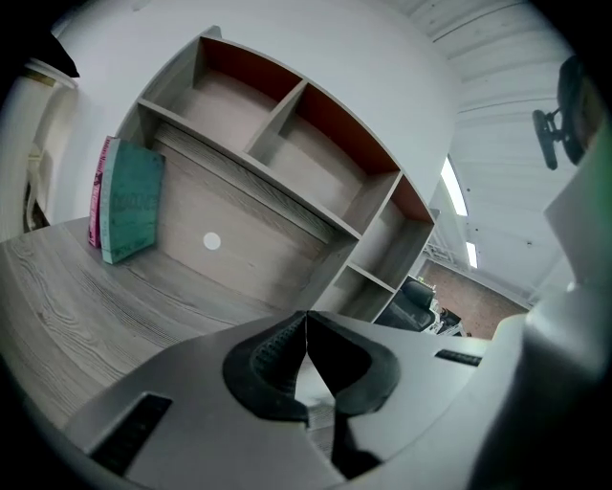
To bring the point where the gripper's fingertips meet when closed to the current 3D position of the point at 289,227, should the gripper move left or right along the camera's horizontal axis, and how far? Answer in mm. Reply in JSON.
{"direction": "left", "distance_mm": 51}

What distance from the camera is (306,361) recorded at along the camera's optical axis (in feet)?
1.045

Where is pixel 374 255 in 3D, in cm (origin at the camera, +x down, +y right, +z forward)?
(4.4, 26.5, 51.7)

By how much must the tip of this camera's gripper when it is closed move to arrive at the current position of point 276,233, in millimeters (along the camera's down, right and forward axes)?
(-80, -86, 293)

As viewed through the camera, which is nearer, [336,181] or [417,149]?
[336,181]

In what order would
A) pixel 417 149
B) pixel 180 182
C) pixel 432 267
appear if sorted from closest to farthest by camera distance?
pixel 180 182, pixel 417 149, pixel 432 267

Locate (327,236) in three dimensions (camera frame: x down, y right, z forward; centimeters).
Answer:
(-2.0, 7.0, 43.6)

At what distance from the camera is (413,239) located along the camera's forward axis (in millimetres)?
446

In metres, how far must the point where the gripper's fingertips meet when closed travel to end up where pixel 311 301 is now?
0.265

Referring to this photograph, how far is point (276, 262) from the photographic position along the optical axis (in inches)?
16.79

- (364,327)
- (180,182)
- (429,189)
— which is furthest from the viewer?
(429,189)

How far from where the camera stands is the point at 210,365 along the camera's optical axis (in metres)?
0.042

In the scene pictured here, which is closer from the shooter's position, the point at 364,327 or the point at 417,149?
the point at 364,327

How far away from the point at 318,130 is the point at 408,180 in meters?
0.284

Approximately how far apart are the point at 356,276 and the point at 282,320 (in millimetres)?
483

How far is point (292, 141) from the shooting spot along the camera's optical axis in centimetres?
34.3

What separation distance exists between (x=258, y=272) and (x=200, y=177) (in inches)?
12.25

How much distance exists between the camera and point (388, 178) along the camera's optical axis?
331mm

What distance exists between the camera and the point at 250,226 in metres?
0.379

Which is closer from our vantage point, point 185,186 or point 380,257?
point 185,186

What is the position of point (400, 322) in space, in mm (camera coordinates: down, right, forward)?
(701, 852, 1057)

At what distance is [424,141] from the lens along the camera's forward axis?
0.445 m

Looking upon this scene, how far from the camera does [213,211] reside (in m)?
0.344

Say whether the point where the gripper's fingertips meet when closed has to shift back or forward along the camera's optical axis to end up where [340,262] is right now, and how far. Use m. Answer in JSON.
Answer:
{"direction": "forward", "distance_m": 0.231}

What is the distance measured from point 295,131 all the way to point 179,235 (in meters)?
0.436

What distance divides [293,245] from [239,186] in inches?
8.64

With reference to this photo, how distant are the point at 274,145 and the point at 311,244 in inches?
11.72
